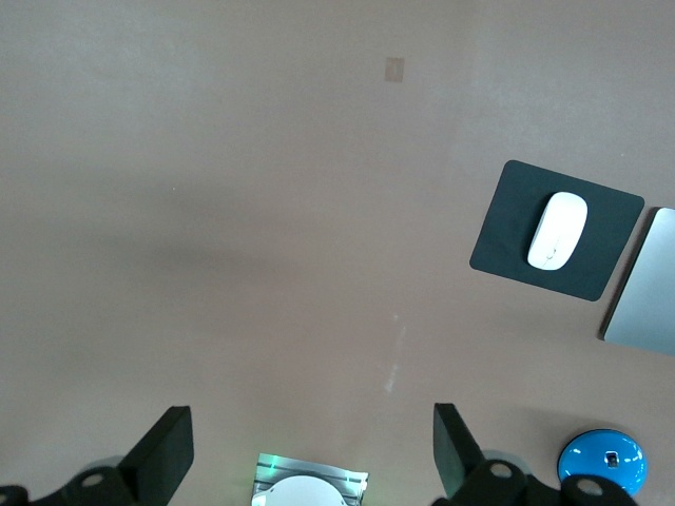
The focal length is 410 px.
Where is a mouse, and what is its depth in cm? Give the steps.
Pixel: (557, 229)
Endpoints: (543, 269), (573, 194)
Apparent size = sqrt((573 - 543)**2 + (269 - 194)**2) = 81 px
Physical size ~ 11.0 cm
Depth = focal length * physical size / apparent size = 410 * 11.0 / 81 = 55.7 cm
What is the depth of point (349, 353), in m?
0.646
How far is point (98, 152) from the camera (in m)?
0.572
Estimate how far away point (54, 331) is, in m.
0.652
